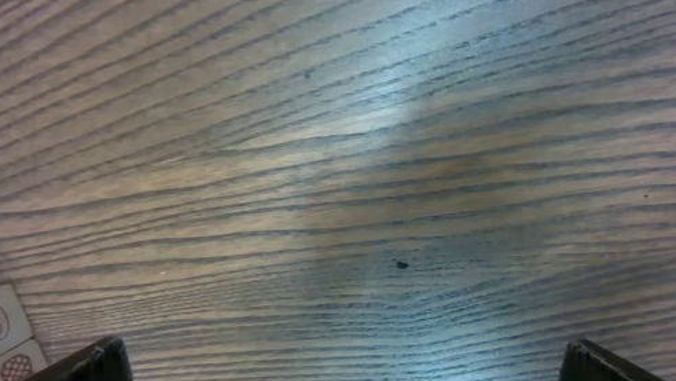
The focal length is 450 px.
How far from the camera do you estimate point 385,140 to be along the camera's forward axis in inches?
6.65

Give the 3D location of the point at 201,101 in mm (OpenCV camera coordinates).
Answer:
(-56, -36, 183)

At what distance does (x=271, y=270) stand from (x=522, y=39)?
131 mm

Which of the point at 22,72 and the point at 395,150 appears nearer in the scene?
the point at 395,150

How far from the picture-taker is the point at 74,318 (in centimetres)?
21.8

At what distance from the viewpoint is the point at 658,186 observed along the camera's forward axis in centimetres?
15.1

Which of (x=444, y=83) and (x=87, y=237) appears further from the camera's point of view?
(x=87, y=237)

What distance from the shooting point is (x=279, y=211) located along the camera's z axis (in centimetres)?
18.4

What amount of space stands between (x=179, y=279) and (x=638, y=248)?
7.27 inches

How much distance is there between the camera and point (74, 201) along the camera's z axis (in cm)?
20.5

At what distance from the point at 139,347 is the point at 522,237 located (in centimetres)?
18.0

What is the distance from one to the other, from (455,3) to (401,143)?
5.2 cm

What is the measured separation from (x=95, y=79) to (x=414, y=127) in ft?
0.448

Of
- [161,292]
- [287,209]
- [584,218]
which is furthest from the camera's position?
[161,292]

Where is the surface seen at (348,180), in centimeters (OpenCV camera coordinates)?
(0.4, -0.4, 17.5)

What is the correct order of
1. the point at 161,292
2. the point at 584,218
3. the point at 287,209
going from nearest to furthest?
the point at 584,218, the point at 287,209, the point at 161,292

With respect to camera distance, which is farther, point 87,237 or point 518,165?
point 87,237

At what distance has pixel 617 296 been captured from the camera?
0.525ft

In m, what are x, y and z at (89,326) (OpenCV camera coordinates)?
(-0.122, 0.067, 0.217)

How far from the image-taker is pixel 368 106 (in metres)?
0.168

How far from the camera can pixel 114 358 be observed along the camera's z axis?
0.292 feet

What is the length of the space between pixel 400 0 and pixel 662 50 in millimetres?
88

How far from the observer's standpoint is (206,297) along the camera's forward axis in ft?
0.653
